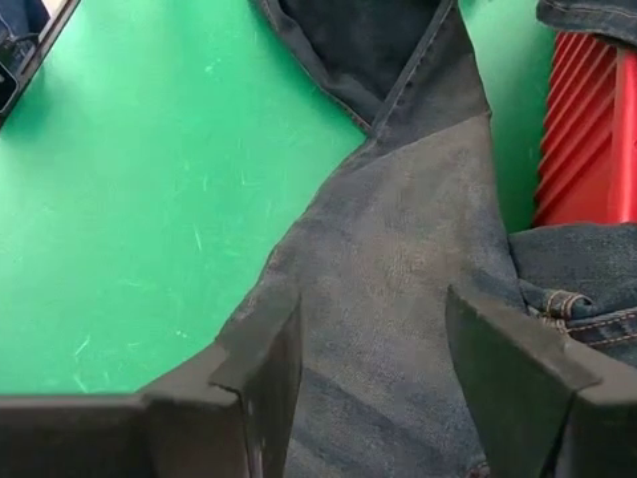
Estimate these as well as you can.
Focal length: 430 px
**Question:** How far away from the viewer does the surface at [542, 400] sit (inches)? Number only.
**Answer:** 2.5

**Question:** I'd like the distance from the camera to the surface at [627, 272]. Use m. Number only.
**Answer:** 0.182

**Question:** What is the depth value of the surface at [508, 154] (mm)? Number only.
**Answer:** 464

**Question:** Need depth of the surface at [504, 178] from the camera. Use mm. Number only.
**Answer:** 448

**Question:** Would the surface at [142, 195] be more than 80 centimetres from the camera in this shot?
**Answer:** No.

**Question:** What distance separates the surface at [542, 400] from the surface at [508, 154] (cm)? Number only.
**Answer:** 45.2

